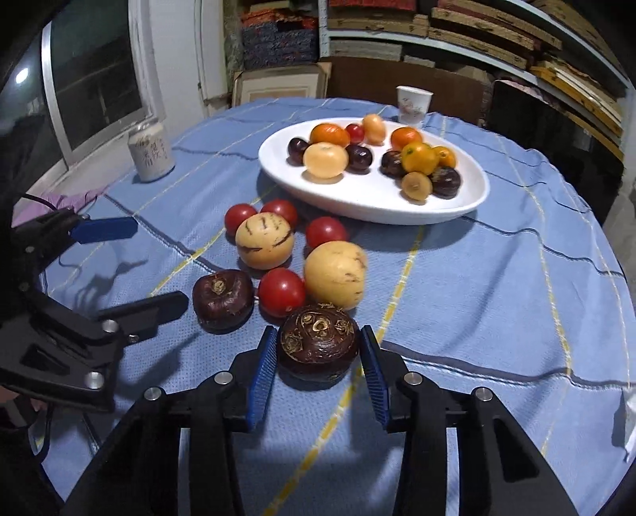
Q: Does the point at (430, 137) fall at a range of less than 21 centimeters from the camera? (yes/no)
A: No
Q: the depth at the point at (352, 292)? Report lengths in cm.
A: 13.0
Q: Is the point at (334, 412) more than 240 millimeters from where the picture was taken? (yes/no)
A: No
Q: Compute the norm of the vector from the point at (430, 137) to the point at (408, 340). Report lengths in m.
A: 0.298
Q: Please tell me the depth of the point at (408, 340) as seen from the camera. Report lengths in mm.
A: 139
